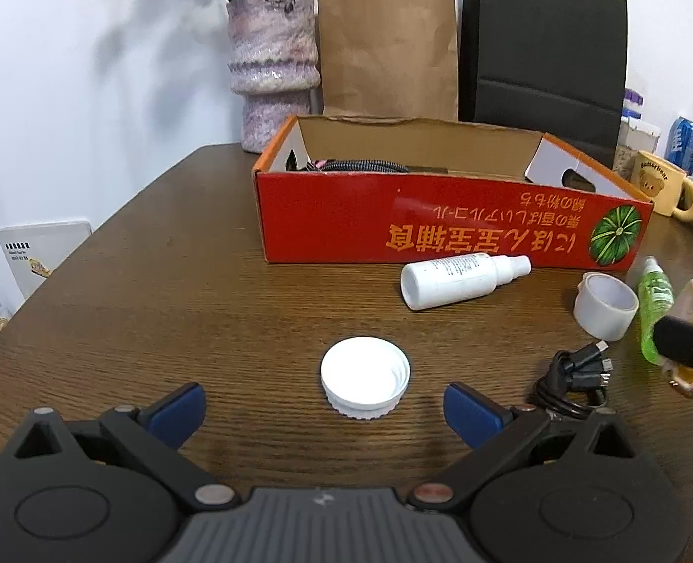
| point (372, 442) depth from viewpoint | 15 cm |
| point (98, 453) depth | 7 cm |
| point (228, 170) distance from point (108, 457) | 44 cm |
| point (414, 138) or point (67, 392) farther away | point (414, 138) |
